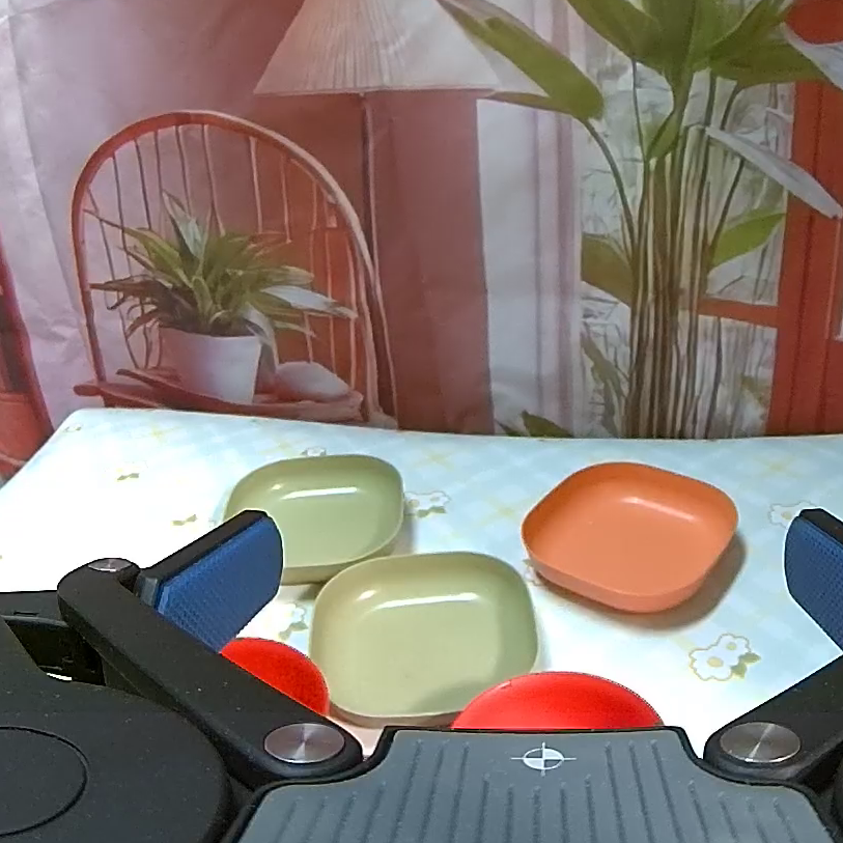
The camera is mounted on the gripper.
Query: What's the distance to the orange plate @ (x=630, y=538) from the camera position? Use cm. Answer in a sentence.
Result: The range from the camera to the orange plate @ (x=630, y=538) is 56.9 centimetres.
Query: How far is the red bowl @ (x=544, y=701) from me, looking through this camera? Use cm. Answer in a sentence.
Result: The distance between the lens and the red bowl @ (x=544, y=701) is 38.1 centimetres.
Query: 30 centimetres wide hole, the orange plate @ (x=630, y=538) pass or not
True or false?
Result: True.
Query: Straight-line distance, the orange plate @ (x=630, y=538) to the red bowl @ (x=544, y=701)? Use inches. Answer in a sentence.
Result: Taking depth into account, the orange plate @ (x=630, y=538) and the red bowl @ (x=544, y=701) are 8.0 inches apart.
